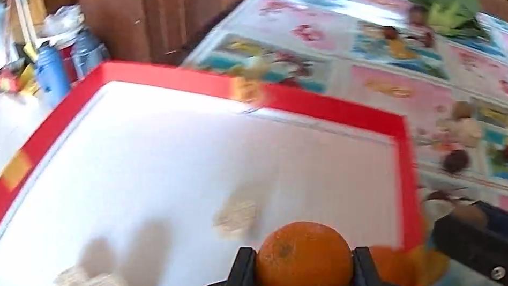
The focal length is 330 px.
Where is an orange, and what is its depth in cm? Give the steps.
Pixel: (303, 267)
Edges: (255, 270), (352, 270)
Size in pixels = 352 - 255 = 97 px
Real size ≈ 3.2 cm
Distance = focal length · real size / size in pixels = 330 · 3.2 / 97 = 10.9 cm
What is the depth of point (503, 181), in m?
0.259
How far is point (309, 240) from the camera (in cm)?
10.6
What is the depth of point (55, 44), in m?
1.189
